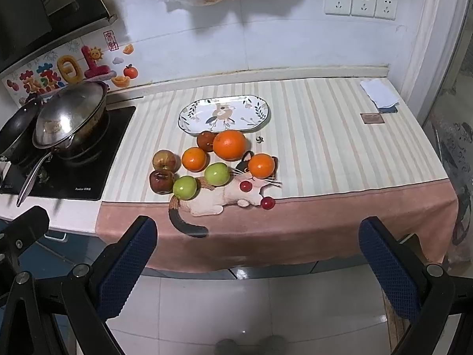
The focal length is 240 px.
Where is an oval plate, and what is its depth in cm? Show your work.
Pixel: (231, 112)
Edges: (178, 117), (268, 111)
Size in the image = √((268 − 178)² + (117 − 111)²) = 90 px
Physical size ≈ 28.1 cm
Distance from the camera = focal length × physical size ÷ size in the image = 240 × 28.1 ÷ 90 = 74.9 cm
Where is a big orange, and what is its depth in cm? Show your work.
Pixel: (229, 144)
Edges: (213, 145), (246, 145)
Size in the image = 246 − 213 = 33 px
Physical size ≈ 8.5 cm
Distance from the camera = focal length × physical size ÷ size in the image = 240 × 8.5 ÷ 33 = 61.8 cm
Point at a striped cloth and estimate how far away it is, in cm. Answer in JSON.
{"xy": [328, 151], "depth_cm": 63.4}
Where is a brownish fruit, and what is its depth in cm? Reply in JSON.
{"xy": [164, 160], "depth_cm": 58.9}
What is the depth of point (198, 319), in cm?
97.5
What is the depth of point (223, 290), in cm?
107.6
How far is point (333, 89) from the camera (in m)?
0.812
